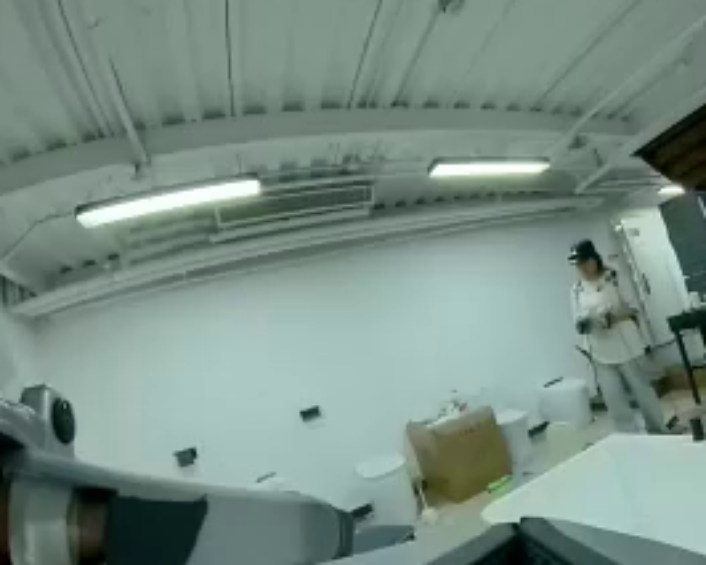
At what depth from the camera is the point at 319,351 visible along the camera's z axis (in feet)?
13.06

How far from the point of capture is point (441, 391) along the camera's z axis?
3.99 meters

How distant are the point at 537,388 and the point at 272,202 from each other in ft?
10.86

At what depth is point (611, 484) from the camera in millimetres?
1265

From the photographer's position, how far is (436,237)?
4490 millimetres

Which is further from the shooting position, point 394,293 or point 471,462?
point 394,293

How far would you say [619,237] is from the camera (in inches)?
191.48

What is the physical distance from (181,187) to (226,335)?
165.3 centimetres

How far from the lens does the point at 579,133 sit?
313.9 cm

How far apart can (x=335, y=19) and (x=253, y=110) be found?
811 mm

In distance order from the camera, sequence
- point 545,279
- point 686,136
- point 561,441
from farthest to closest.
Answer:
point 545,279 → point 686,136 → point 561,441

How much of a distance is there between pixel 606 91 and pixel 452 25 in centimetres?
171.7

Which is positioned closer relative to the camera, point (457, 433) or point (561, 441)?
point (561, 441)

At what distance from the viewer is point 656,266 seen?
478.0 cm

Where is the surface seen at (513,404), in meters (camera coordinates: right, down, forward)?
(1.683, 1.342, 4.022)

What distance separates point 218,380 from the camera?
381.1cm

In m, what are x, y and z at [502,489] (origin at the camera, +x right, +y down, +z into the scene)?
(1.103, 1.678, 2.829)

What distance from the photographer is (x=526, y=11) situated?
2039 mm

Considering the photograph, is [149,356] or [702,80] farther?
[149,356]

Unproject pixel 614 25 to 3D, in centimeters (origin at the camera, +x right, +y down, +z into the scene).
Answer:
(154.9, -181.4, 209.0)

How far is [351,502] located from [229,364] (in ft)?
5.53

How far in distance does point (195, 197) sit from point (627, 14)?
9.904 ft

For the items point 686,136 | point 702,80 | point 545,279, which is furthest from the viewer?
point 545,279
